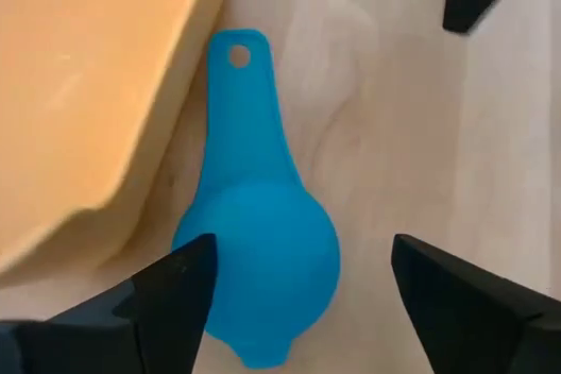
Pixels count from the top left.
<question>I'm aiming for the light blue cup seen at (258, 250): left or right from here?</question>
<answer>I'm going with left.</answer>
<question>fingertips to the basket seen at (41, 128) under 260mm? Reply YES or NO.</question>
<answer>YES</answer>
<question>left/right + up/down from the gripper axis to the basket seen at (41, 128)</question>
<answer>It's 110mm left and 32mm up in the gripper's frame.</answer>
